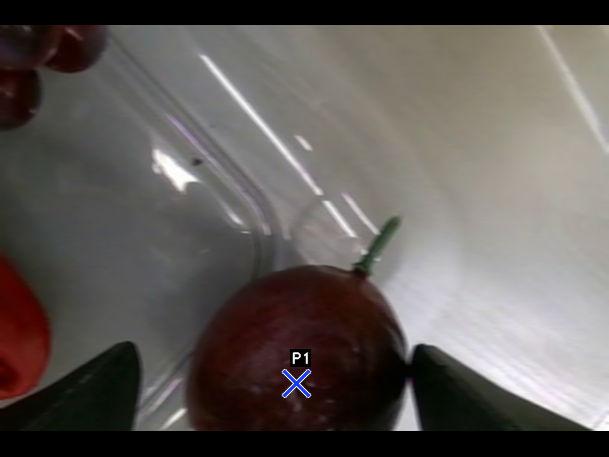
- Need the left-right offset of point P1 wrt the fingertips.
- Right by 0.4 centimeters.
